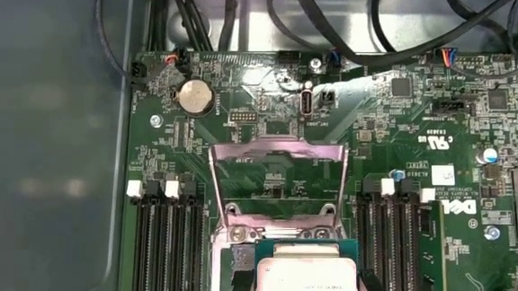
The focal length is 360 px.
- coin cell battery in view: yes
